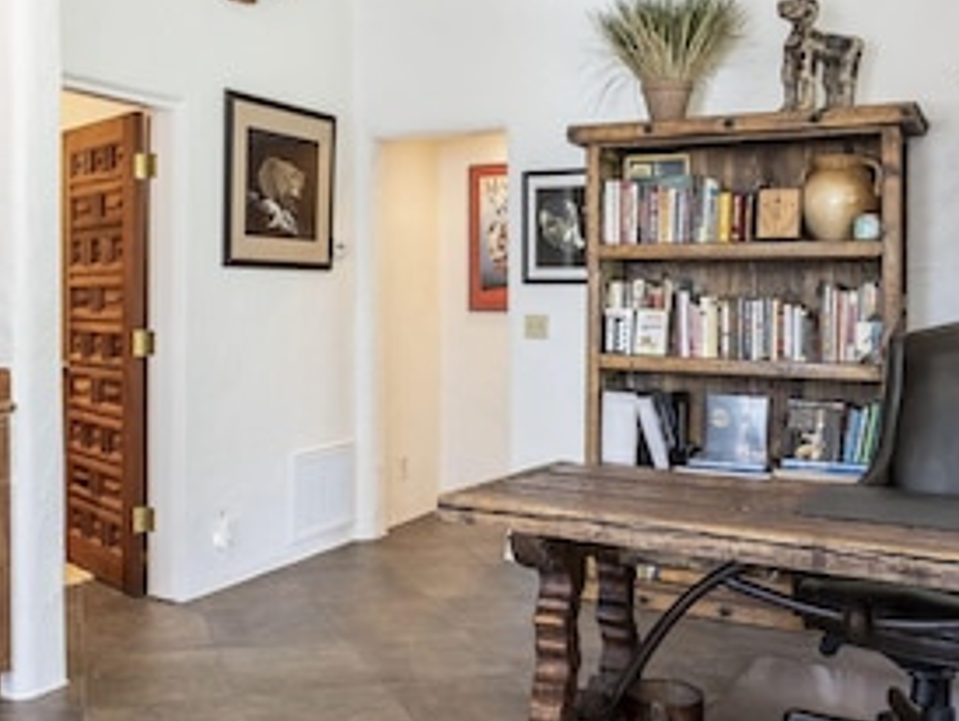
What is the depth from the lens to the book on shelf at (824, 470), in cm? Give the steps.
Edge pixels: (775, 468), (865, 473)
Real span across the line of sight ≈ 34.4 cm
Span in pixels = sqrt((865 - 775)^2 + (473 - 468)^2) = 90 px
Focal length ≈ 1100 px
Depth = focal length * real span / span in pixels = 1100 * 34.4 / 90 = 420.4 cm
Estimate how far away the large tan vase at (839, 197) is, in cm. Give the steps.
Edge pixels: (839, 152), (839, 241)
Real span across the line of sight ≈ 33.0 cm
Span in pixels = 241 - 152 = 89 px
Depth = focal length * real span / span in pixels = 1100 * 33.0 / 89 = 407.9 cm
